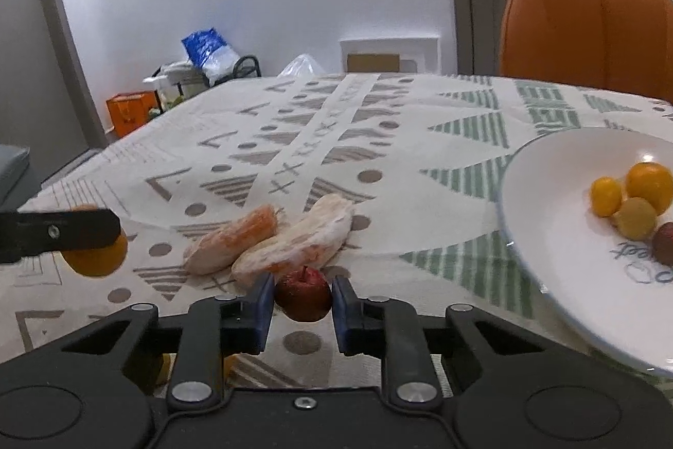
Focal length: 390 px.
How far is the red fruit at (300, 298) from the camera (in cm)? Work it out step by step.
Physical span ≈ 1.7 cm
Endpoints: (284, 311), (325, 280)
Span in the image = √((325 - 284)² + (311 - 280)²) = 51 px
Depth = focal length × physical span / span in the image = 390 × 1.7 / 51 = 13.0 cm
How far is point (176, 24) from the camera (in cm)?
200.1
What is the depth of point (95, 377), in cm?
5.5
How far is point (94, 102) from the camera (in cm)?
247.8
